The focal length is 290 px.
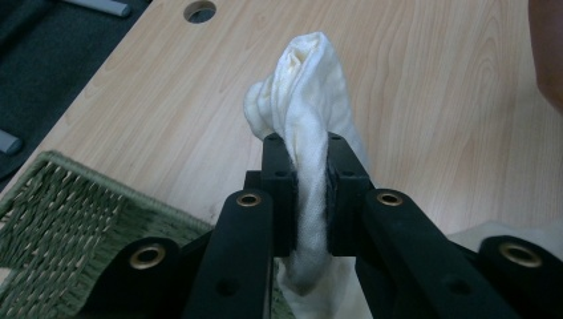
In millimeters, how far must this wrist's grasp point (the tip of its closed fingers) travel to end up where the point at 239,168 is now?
217

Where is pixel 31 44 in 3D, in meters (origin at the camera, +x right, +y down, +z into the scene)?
(-1.238, -0.568, 1.420)

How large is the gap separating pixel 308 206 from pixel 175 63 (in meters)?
0.368

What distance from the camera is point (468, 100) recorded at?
33.4 cm

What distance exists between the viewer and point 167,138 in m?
0.345

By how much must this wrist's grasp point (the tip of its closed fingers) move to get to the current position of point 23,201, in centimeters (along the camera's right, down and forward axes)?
(-19.9, 2.4, 9.6)

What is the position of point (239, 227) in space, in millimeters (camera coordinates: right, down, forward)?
(-9, 16, 65)

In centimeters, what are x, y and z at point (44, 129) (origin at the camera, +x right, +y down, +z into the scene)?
(-99.3, -12.3, 120.1)

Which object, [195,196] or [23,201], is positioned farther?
[195,196]

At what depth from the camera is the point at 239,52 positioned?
15.40 inches

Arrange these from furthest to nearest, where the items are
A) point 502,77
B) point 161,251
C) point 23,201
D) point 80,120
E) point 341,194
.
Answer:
point 80,120
point 502,77
point 23,201
point 341,194
point 161,251

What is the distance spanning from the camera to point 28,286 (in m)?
0.240

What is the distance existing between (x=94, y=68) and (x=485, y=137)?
1.526 metres

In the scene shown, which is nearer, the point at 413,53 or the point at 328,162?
the point at 328,162

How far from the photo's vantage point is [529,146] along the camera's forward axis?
0.305 metres

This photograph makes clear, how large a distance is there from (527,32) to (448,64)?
0.118 m

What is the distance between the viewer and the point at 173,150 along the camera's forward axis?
338 mm

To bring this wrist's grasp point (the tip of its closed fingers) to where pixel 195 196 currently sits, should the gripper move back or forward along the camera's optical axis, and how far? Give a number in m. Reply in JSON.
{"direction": "forward", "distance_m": 0.201}

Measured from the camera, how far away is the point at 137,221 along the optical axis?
0.993 ft

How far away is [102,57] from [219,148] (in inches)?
53.00

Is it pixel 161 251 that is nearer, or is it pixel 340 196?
pixel 161 251

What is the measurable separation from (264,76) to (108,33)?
1420mm

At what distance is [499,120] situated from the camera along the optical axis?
0.320 meters

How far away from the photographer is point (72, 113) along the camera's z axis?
37.3cm

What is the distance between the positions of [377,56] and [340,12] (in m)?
0.094

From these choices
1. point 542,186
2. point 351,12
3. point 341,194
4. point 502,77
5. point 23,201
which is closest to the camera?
point 341,194

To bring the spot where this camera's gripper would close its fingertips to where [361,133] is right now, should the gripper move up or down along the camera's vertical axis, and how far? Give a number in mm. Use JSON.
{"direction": "up", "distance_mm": 35}
